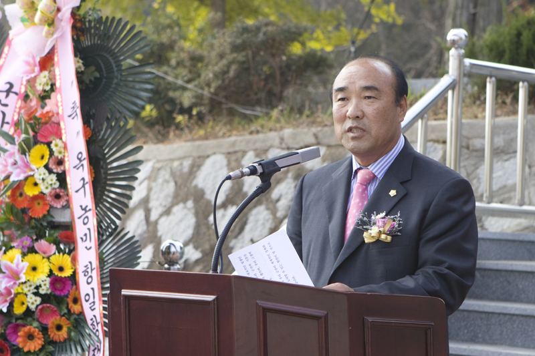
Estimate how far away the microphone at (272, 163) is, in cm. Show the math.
Edge pixels: (226, 180), (320, 154)
True span across the view ≈ 31.3 cm
Apparent span = √((320 - 226)² + (180 - 154)²) = 98 px
Focal length ≈ 1070 px
Distance from the camera = focal length × true span / apparent span = 1070 × 31.3 / 98 = 341.7 cm
